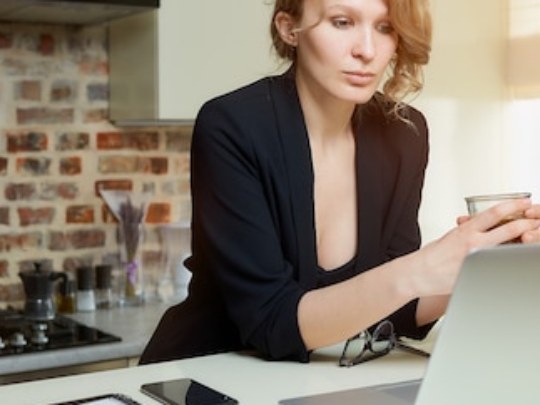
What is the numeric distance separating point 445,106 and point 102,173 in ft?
3.90

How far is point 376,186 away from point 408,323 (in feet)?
0.86

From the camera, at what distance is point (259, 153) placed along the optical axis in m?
1.74

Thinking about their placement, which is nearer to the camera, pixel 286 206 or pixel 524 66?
pixel 286 206

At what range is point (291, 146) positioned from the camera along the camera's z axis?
1775 millimetres

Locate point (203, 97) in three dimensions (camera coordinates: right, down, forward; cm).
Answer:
(-20, -31, 307)

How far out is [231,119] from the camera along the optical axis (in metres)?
1.74

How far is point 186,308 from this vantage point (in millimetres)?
1928

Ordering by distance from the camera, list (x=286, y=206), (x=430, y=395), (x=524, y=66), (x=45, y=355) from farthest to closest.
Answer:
(x=524, y=66)
(x=45, y=355)
(x=286, y=206)
(x=430, y=395)

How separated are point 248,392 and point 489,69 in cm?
251

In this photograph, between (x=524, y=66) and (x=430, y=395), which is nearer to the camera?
(x=430, y=395)

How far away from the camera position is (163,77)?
118 inches

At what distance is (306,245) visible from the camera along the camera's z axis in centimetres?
178

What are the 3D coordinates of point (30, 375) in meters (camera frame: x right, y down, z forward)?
(-0.59, 0.43, 2.65)

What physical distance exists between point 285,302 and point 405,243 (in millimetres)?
420

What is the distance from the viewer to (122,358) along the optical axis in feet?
9.07

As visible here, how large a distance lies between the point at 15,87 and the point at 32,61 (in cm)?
10

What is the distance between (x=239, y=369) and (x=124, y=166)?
184 cm

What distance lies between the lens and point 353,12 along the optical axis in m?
1.77

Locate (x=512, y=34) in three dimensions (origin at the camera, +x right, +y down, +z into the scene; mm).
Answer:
(886, -615, 3742)

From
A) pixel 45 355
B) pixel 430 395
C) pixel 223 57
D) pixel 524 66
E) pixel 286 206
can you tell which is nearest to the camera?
pixel 430 395

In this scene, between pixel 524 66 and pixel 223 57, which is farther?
pixel 524 66

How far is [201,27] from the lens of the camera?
3050 mm
